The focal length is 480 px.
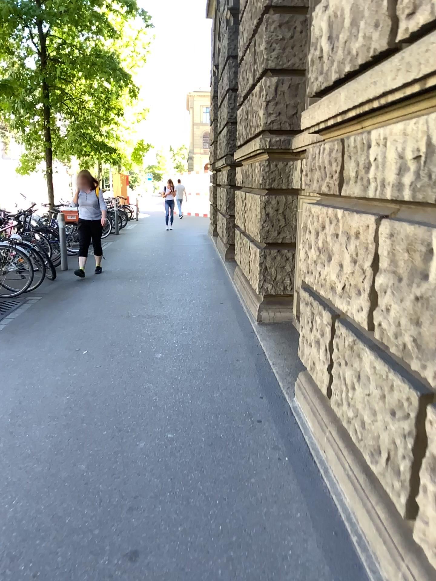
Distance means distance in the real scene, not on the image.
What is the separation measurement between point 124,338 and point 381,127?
3.23 meters

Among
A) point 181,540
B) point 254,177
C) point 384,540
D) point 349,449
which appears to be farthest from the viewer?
point 254,177

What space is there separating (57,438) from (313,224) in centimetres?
188

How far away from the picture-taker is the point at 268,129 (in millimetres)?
4285

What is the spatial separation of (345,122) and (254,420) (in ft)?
5.68

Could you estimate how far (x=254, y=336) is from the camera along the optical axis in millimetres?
4414

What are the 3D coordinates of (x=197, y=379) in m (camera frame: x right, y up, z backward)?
(-0.16, -0.66, -3.53)

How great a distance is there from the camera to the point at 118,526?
202cm

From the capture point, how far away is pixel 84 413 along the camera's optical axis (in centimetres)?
301

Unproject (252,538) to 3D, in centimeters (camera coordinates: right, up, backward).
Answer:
(13, -100, -195)

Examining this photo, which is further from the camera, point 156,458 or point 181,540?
point 156,458

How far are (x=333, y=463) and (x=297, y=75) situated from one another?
10.2 ft

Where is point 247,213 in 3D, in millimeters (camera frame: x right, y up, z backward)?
(287, 759, -4867)

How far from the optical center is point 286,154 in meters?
4.14

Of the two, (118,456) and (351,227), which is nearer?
(351,227)

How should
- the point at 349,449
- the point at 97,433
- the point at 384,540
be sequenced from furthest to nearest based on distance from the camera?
1. the point at 97,433
2. the point at 349,449
3. the point at 384,540

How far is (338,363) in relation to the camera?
2.25 metres

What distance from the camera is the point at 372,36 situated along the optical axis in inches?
69.8

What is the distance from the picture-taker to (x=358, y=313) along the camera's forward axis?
1960 millimetres

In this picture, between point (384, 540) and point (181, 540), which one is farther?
point (181, 540)

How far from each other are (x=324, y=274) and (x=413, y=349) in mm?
1031

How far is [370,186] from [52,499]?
1920mm

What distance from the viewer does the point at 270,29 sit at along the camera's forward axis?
14.0 feet
